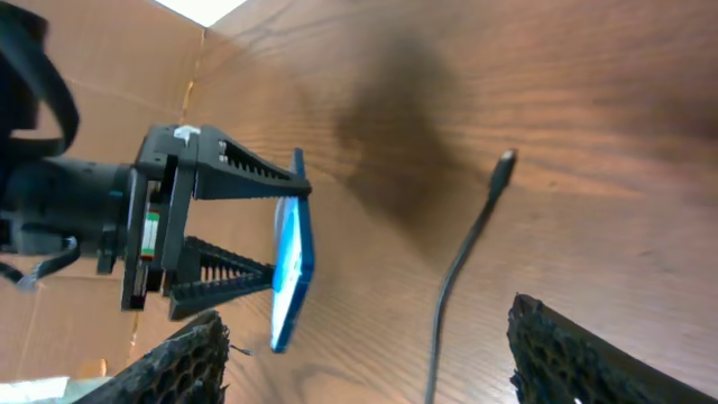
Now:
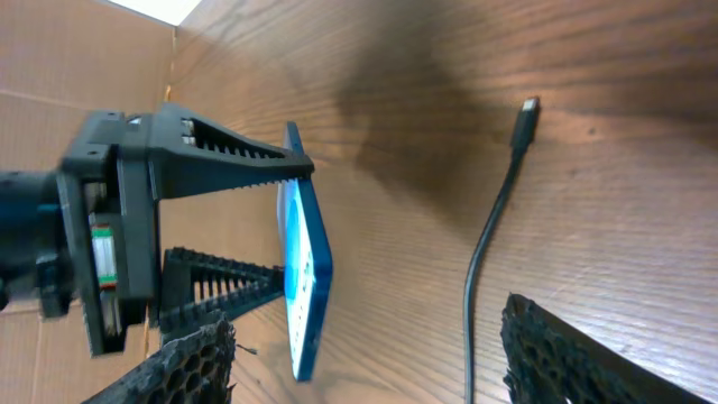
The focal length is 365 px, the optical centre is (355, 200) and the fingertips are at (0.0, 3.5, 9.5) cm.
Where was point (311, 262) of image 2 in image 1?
[300, 260]
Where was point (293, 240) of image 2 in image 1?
[286, 245]
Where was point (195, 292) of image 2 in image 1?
[202, 274]
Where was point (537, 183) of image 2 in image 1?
[507, 221]
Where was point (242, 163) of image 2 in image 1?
[259, 181]
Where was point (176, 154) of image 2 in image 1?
[215, 169]
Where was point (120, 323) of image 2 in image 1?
[145, 288]
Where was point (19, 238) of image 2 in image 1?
[93, 212]
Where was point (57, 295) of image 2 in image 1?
[110, 258]
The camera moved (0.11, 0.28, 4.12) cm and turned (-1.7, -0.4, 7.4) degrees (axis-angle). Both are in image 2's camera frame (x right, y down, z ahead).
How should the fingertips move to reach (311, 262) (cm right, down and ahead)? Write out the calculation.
Same point in image 1: (300, 260)
Lens distortion: small
With the camera's turn undone = (300, 260) rotated by (1.7, 0.4, -7.4) degrees = (310, 255)
Disparity in y = 255 - 262 = -7 px, too small to triangulate
Depth by eye ≈ 13.8 cm
Right of the camera = (x - centre x) * depth / focal length = (311 - 355) * 13.8 / 365 = -1.7 cm
Down from the camera = (y - centre y) * depth / focal length = (262 - 200) * 13.8 / 365 = 2.3 cm
From the fingertips = (right, down, depth) - fingertips = (-1.7, 2.3, 13.8) - (0.0, 3.5, 9.5) = (-1.7, -1.2, 4.3) cm
Is that point where the fingertips would close? no
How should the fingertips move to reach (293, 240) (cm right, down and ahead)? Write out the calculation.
Same point in image 1: (286, 245)
Lens distortion: small
With the camera's turn undone = (286, 245) rotated by (1.7, 0.4, -7.4) degrees = (295, 242)
Disparity in x = 295 - 293 = 2 px, too small to triangulate
Depth by eye ≈ 18.8 cm
Right of the camera = (x - centre x) * depth / focal length = (293 - 355) * 18.8 / 365 = -3.2 cm
Down from the camera = (y - centre y) * depth / focal length = (240 - 200) * 18.8 / 365 = 2.1 cm
From the fingertips = (right, down, depth) - fingertips = (-3.2, 2.1, 18.8) - (0.0, 3.5, 9.5) = (-3.2, -1.4, 9.3) cm
Is that point where the fingertips would close? no
